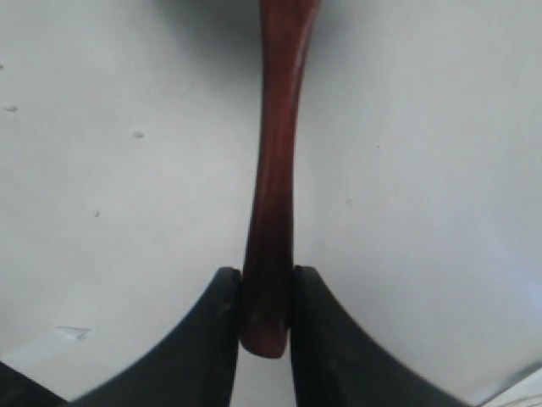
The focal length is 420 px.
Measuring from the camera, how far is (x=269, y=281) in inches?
4.23

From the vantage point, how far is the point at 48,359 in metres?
0.271

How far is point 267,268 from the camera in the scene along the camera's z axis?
0.351 ft

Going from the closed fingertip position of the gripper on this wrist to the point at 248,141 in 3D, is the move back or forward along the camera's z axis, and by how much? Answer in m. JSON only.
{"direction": "forward", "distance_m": 0.090}

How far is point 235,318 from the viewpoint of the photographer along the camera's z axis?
0.095 meters

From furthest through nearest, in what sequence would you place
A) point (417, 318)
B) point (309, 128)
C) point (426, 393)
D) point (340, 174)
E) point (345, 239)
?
point (417, 318) > point (345, 239) > point (340, 174) > point (309, 128) > point (426, 393)

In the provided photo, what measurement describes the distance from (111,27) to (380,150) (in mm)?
145

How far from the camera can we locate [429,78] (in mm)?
211

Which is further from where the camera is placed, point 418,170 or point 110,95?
point 418,170

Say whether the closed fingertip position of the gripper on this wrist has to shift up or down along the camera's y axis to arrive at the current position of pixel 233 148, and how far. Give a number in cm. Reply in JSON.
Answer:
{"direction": "up", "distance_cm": 5.1}

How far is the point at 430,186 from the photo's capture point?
0.252 meters

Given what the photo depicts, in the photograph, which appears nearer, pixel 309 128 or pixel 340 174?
pixel 309 128

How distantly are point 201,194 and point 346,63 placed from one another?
0.099 m

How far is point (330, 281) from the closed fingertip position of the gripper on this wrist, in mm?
172

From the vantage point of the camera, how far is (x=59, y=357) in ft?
0.892

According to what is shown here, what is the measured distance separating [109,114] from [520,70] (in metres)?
0.206

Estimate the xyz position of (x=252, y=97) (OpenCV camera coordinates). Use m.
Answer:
(-0.008, -0.042, 0.197)

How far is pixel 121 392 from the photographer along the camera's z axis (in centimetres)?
6.1

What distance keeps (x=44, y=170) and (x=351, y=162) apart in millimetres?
154

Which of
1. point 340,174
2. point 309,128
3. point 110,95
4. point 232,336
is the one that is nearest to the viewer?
point 232,336

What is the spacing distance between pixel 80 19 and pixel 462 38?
17.0 centimetres

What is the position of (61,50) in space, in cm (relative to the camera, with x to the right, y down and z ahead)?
(-8.4, -5.4, 16.9)

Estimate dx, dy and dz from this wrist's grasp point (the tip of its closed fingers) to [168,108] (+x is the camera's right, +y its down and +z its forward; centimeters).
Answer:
(-4.6, -6.7, 7.2)

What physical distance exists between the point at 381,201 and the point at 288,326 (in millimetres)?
156

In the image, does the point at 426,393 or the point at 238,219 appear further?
the point at 238,219

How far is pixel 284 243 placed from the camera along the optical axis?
0.349 feet

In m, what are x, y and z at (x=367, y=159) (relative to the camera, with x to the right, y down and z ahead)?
(0.054, -0.015, 0.231)
